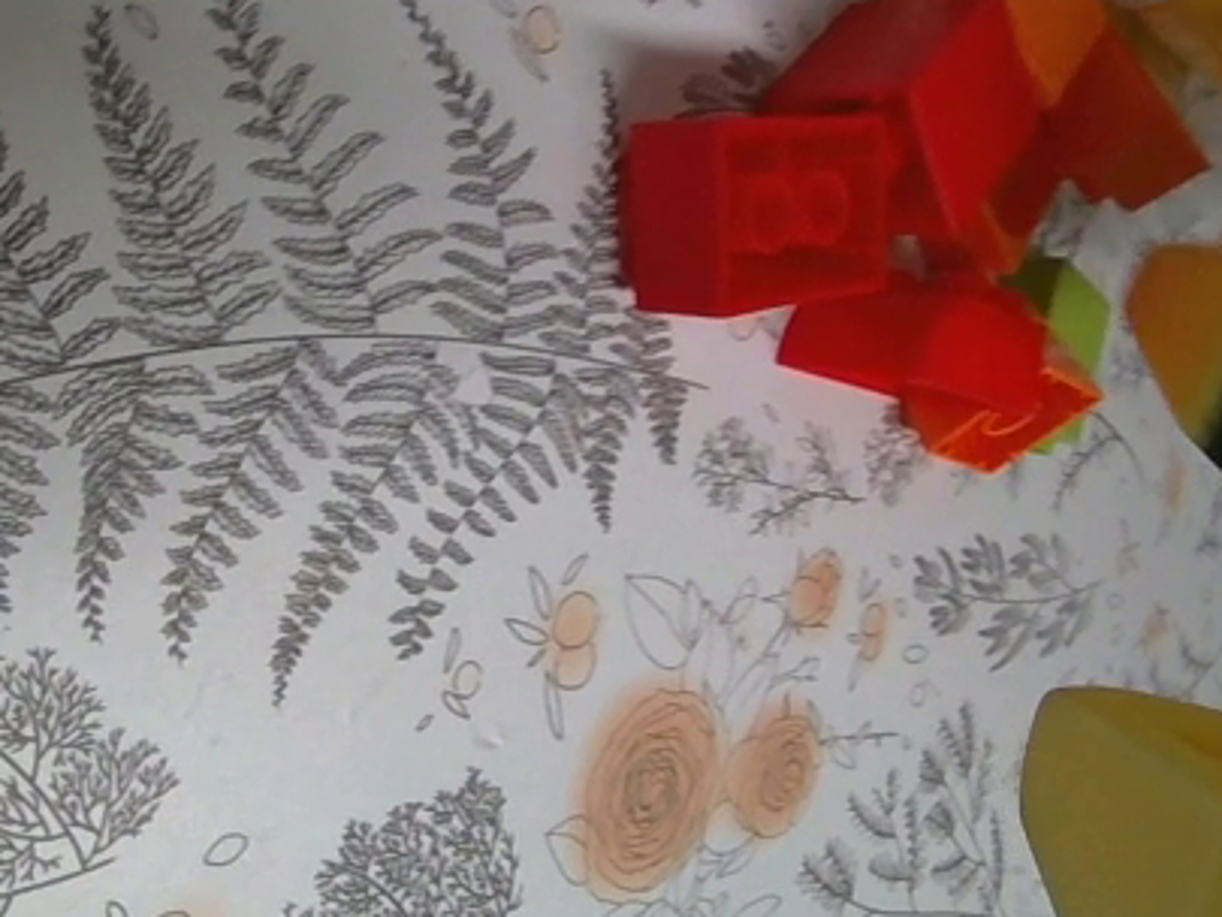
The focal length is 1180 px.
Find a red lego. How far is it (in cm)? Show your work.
Location: (752, 212)
Edge pixels: (756, 118), (761, 307)
Size in the image = sqrt((761 - 756)**2 + (307 - 118)**2) = 189 px
Actual size ~ 3.1 cm
Distance from the camera = focal length * actual size / size in the image = 1180 * 3.1 / 189 = 19.4 cm
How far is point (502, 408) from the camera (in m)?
0.189
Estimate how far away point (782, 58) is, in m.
0.228
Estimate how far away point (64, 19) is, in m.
0.140
